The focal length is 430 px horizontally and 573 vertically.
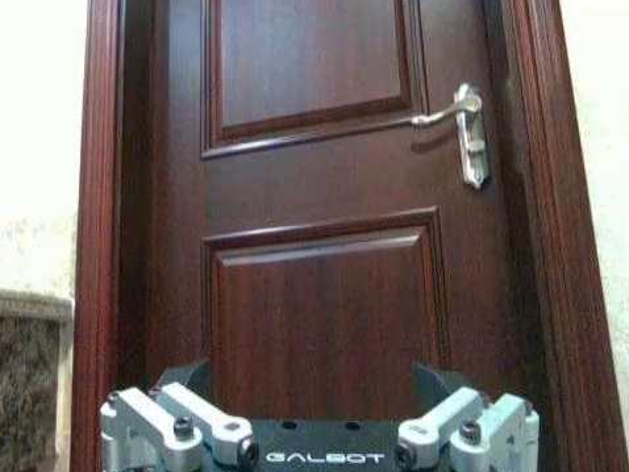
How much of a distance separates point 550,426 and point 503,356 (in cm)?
11.2

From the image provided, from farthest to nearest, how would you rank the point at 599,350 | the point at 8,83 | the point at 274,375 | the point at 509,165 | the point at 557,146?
the point at 8,83, the point at 274,375, the point at 509,165, the point at 557,146, the point at 599,350

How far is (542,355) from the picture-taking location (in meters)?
0.646

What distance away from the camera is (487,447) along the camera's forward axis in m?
0.134

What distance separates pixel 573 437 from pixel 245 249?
568mm

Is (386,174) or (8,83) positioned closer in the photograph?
(386,174)

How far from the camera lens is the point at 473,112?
781 millimetres

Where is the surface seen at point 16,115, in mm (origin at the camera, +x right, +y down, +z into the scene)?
(-622, -189, 858)

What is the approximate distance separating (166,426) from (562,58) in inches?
28.28

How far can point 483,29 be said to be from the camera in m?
0.812

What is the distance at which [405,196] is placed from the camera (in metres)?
0.796

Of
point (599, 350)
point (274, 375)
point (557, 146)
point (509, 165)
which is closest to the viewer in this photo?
point (599, 350)

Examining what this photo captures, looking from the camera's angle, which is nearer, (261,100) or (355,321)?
(355,321)

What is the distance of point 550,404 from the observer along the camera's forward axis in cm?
63.1

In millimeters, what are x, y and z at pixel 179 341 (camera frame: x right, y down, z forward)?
(-265, 155, 831)

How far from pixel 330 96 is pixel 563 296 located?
0.475 m

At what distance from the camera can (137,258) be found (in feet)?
2.699

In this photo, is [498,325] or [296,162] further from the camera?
[296,162]

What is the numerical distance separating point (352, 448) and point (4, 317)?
701mm

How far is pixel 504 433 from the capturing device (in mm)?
148

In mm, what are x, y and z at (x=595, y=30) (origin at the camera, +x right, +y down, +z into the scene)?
(433, -238, 686)

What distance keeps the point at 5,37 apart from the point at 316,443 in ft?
3.548

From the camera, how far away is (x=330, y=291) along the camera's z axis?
79.7 centimetres
